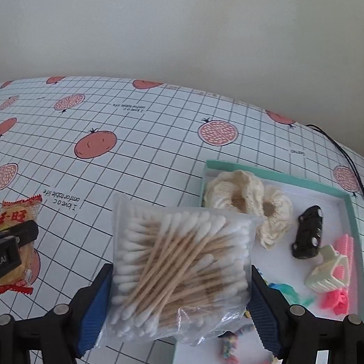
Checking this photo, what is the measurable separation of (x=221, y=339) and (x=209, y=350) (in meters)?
0.016

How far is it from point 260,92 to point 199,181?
0.311m

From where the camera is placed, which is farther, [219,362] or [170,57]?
[170,57]

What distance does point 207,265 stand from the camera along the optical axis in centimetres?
9.6

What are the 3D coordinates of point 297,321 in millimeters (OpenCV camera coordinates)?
(45, 51, 60)

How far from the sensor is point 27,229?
0.464 feet

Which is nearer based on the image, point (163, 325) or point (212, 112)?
point (163, 325)

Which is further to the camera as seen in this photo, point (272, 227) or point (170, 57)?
point (170, 57)

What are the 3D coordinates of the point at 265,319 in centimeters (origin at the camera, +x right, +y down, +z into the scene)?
(3.6, 5.7, 7.2)

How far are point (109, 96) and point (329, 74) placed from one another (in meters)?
0.472

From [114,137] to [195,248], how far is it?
273 millimetres

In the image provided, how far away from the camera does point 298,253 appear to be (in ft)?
0.695

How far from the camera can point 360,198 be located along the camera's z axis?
0.288 m

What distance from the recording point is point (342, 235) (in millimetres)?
239

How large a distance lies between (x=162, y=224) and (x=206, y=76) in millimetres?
452

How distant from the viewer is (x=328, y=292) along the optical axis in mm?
185

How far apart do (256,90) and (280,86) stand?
0.184 ft

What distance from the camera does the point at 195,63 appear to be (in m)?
0.445

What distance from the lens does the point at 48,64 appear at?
0.528m

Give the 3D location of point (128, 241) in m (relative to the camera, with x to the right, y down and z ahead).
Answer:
(-0.028, 0.030, 0.105)

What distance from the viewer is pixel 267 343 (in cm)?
6.4

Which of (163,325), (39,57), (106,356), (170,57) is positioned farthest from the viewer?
(39,57)

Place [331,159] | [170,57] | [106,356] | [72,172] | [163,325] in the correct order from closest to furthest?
[163,325] < [106,356] < [72,172] < [331,159] < [170,57]
